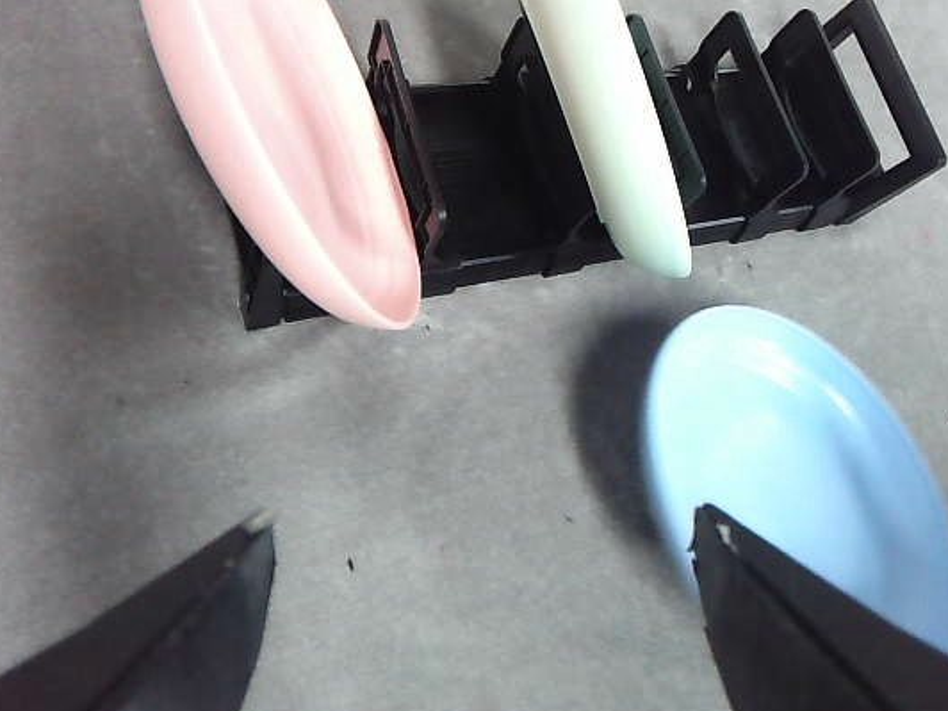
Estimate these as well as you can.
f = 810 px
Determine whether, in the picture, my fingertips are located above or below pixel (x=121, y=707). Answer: above
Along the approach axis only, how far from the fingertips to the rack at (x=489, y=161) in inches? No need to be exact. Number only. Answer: 14
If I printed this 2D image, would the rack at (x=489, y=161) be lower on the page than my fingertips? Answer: no
